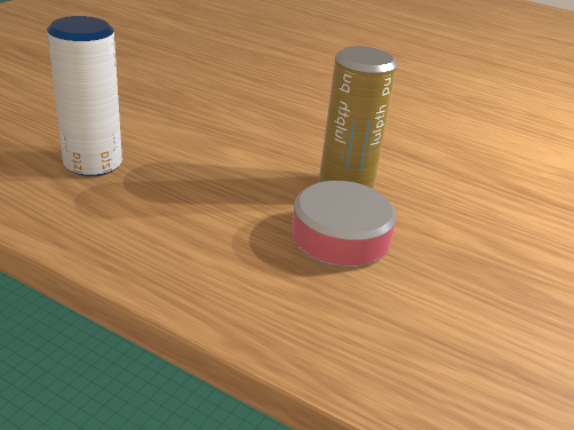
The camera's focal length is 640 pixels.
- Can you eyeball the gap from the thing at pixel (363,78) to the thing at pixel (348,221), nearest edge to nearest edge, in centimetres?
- 1.3 centimetres
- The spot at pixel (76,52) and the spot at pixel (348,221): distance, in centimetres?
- 25.9 centimetres
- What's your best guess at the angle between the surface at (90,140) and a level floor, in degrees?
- 90 deg
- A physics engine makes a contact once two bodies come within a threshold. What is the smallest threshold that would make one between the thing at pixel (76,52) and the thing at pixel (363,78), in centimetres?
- 18.7 centimetres
